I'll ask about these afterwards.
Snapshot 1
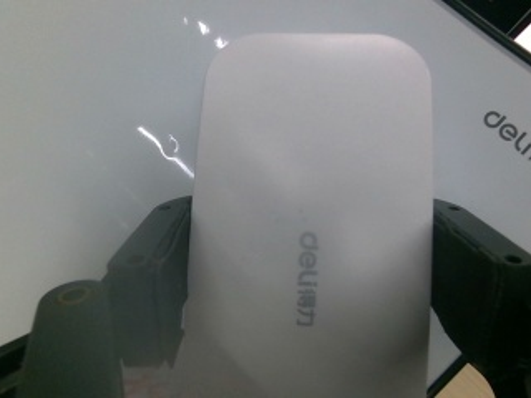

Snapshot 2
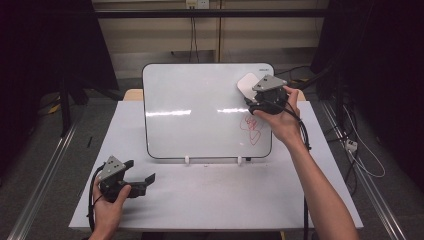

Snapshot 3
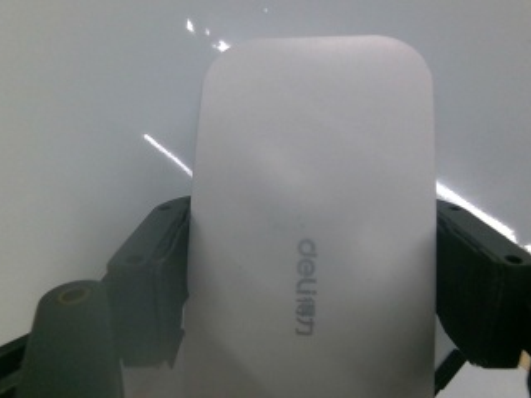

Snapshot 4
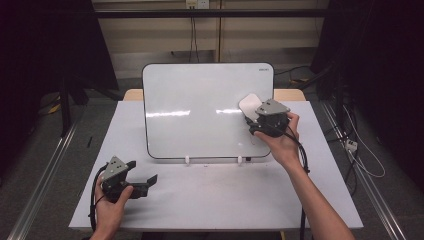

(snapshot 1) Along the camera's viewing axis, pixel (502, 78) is 11.5 centimetres out.
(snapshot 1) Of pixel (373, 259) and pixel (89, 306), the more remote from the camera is pixel (373, 259).
